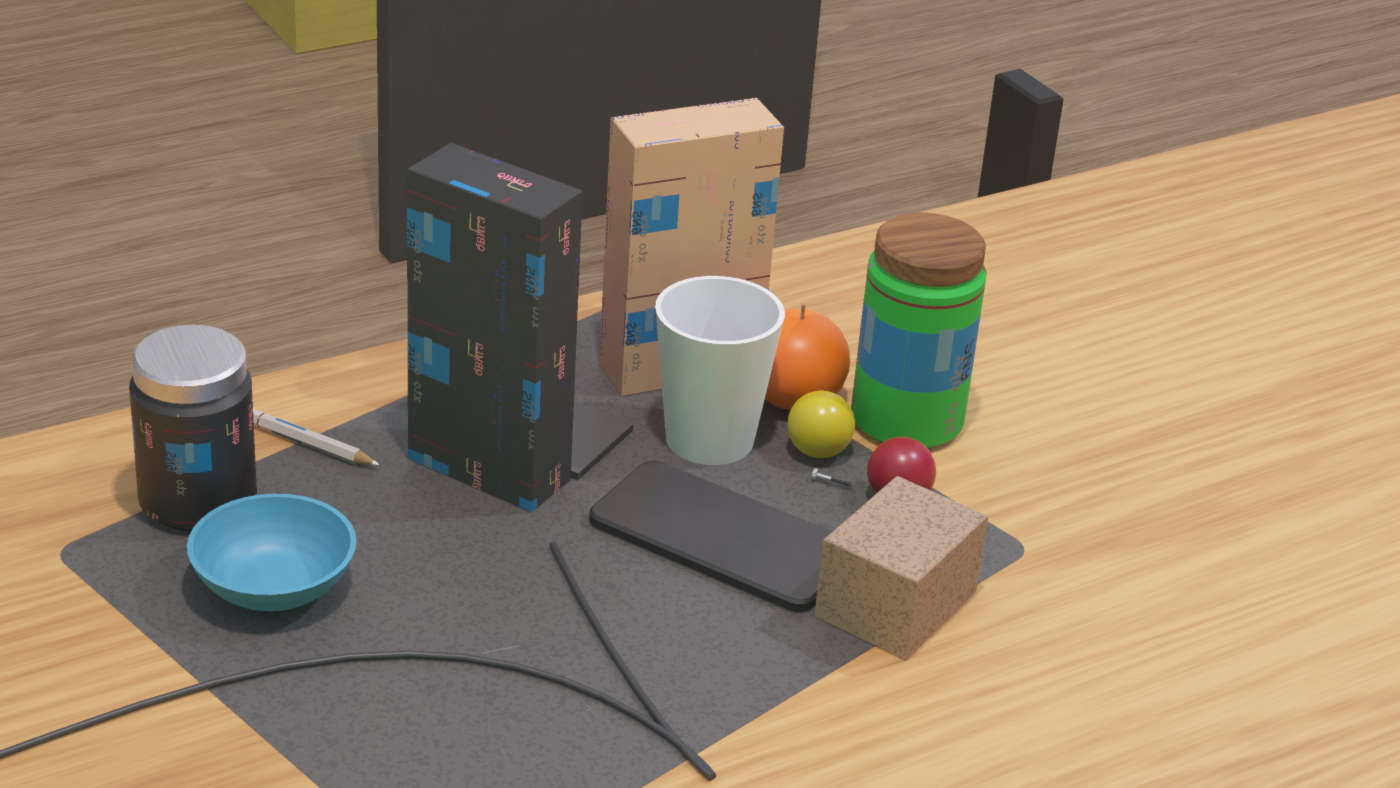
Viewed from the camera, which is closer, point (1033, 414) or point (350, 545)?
point (350, 545)

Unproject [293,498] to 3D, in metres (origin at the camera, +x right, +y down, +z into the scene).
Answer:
(-0.222, 0.057, 1.318)

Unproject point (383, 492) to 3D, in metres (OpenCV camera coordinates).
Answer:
(-0.180, 0.056, 1.376)

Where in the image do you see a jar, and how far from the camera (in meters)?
(919,328), 1.392 meters

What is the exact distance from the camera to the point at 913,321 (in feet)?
4.56

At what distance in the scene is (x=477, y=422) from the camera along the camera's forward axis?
1358mm

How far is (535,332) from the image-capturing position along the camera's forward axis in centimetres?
130.2

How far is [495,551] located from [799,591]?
170 mm

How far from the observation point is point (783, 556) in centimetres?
133.6

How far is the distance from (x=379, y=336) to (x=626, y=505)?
53.21 inches

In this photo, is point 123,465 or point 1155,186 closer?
point 123,465

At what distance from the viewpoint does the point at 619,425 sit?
1438mm

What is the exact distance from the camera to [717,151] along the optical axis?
140.3cm

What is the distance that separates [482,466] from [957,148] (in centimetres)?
186.1

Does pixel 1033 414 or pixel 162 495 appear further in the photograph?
pixel 1033 414

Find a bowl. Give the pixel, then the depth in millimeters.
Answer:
(271, 550), 1316 millimeters

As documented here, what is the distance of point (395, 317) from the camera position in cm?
271.0

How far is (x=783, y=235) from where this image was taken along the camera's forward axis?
2.92m

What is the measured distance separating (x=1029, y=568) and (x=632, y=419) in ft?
0.85
